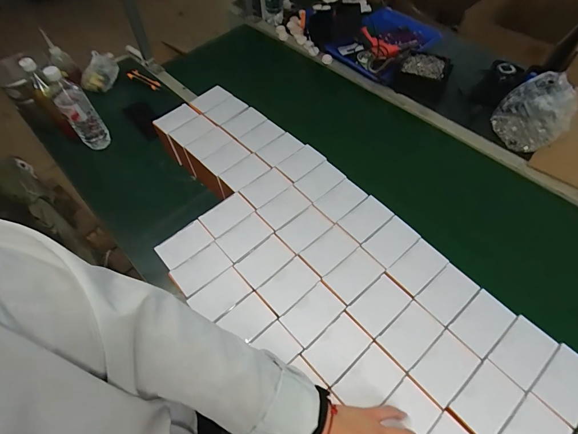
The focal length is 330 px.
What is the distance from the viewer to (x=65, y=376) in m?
0.243

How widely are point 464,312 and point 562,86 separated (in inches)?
28.56

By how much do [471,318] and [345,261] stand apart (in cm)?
21.8

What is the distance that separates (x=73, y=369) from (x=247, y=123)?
26.61 inches

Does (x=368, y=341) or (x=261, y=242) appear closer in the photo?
(x=368, y=341)

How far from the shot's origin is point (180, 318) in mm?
322

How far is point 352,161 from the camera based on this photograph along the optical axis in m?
1.432

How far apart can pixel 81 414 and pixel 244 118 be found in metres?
0.703

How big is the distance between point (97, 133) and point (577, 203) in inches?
49.12

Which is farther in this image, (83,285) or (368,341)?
(368,341)

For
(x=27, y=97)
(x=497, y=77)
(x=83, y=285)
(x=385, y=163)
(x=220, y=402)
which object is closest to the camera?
(x=83, y=285)

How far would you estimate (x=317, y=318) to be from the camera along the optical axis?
55.0 cm

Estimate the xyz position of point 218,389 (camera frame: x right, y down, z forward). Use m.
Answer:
(-0.068, 0.167, 0.321)

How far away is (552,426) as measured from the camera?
45.0 cm

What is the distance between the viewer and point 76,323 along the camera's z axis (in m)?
0.252

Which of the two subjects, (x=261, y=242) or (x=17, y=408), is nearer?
(x=17, y=408)

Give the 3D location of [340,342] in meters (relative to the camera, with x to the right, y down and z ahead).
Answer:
(0.081, 0.198, 0.525)

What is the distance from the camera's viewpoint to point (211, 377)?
317 millimetres

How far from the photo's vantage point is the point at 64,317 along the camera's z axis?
0.247 m

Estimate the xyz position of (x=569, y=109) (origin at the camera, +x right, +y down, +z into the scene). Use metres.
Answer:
(0.741, -0.285, 0.881)

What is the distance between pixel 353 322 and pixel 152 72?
40.76 inches

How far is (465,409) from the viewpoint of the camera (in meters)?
0.467

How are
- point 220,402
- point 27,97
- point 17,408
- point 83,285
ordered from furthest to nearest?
point 27,97
point 220,402
point 83,285
point 17,408
